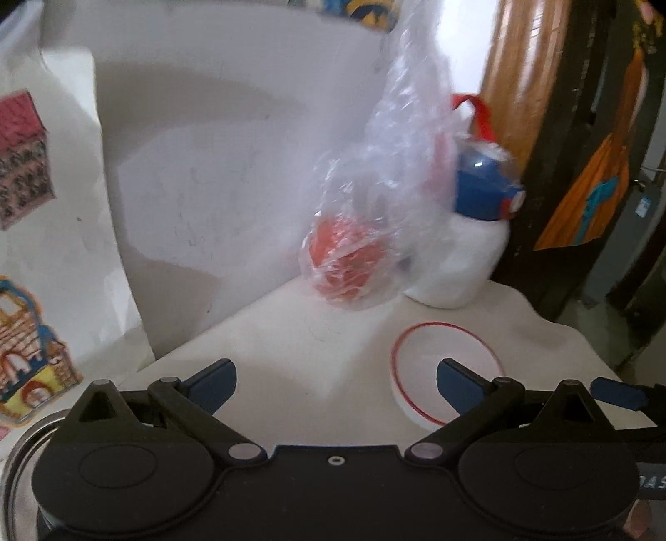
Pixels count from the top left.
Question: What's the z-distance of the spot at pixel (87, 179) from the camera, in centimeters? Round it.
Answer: About 11 centimeters from the camera.

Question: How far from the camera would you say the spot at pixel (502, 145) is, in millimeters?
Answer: 277 millimeters from the camera.

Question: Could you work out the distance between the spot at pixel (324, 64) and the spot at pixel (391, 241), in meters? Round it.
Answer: Just about 0.14 meters.

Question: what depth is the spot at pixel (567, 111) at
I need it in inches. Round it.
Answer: Maybe 14 inches.

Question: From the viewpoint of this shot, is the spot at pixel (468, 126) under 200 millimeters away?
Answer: No.

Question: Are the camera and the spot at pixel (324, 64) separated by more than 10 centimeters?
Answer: Yes.

